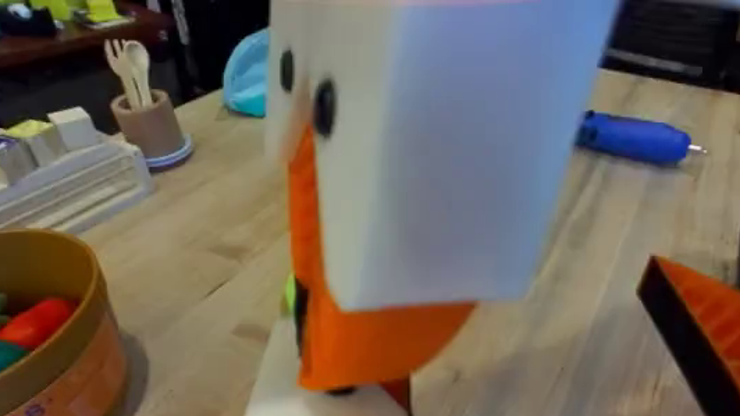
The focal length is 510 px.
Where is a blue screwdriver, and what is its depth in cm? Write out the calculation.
Location: (637, 139)
Endpoints: (639, 161), (645, 121)
Size in the image = √((645 − 639)² + (161 − 121)²) = 40 px
Actual size ≈ 4.6 cm
Distance from the camera = focal length × actual size / size in the image = 510 × 4.6 / 40 = 58.6 cm
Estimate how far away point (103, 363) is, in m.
0.288
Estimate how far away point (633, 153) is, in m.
0.599
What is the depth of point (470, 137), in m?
0.078
